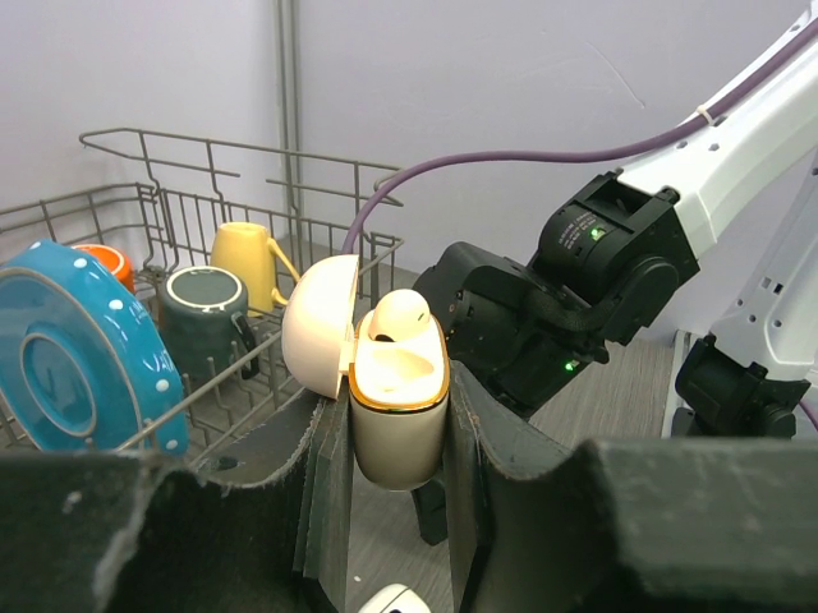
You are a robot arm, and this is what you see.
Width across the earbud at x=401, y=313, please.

approx. 1.3 cm

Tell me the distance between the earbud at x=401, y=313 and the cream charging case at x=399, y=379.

approx. 1.7 cm

